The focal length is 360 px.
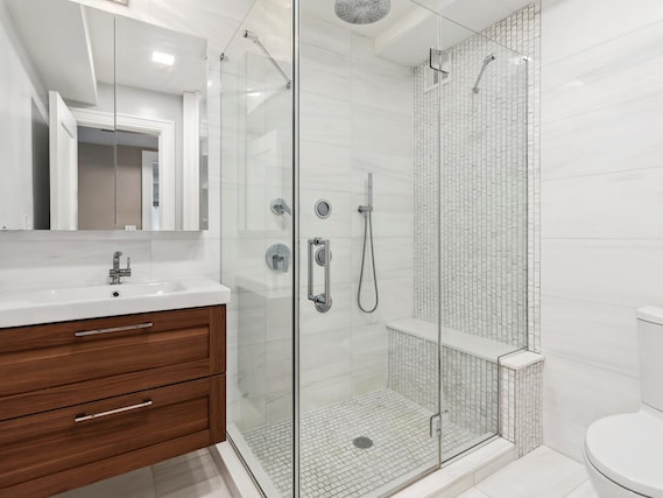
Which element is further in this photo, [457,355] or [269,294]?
[457,355]

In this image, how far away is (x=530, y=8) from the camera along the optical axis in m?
1.99

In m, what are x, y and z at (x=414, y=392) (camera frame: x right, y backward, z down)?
(0.40, -1.75, 0.69)

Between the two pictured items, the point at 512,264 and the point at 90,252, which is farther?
the point at 512,264

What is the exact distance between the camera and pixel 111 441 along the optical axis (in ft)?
4.27

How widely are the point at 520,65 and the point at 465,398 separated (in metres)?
1.82

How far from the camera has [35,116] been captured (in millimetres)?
1499

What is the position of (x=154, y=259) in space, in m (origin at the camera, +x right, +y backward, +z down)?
(-0.88, -1.80, 0.05)

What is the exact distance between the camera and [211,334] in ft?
4.87

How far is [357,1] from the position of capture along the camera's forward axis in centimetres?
158

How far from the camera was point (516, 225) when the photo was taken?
203 centimetres

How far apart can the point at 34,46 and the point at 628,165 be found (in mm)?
2630

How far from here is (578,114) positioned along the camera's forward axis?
182 centimetres

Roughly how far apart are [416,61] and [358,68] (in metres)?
0.28

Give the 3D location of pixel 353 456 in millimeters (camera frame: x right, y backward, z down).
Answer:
(98, -1609, 919)

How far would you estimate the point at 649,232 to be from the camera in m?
1.59

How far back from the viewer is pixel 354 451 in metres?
1.63

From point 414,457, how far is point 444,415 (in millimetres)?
254

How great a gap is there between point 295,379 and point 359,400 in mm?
499

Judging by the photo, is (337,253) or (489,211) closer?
(337,253)

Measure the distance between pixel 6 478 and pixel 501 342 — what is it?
217cm
